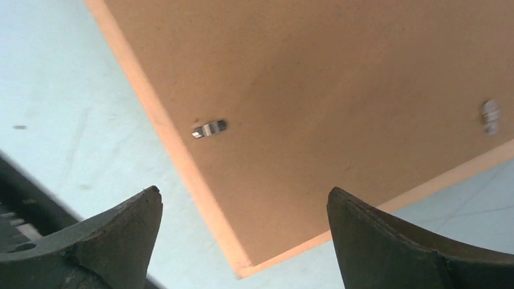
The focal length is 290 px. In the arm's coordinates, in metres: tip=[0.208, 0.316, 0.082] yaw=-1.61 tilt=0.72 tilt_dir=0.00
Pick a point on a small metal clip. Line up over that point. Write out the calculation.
Small metal clip: pixel (212, 128)
Where the gripper would land: (247, 170)
Offset right in the image ≈ -0.024 m
Offset up in the image ≈ 0.030 m
Image right, in the arm's axes = (cos(yaw), sin(yaw)) = (cos(-1.61), sin(-1.61)) = (-0.039, -0.999)
Image up, in the arm's axes = (-sin(yaw), cos(yaw)) = (0.999, -0.039)
Move = offset right × image right + offset up × image up = -0.024 × (-0.039, -0.999) + 0.030 × (0.999, -0.039) = (0.031, 0.023) m
New position = tip + move = (0.208, 0.316) + (0.031, 0.023) = (0.239, 0.339) m
Length of the move = √(0.031² + 0.023²) = 0.039 m
Already lined up (within 0.02 m)? 0.039 ≥ 0.02, so no
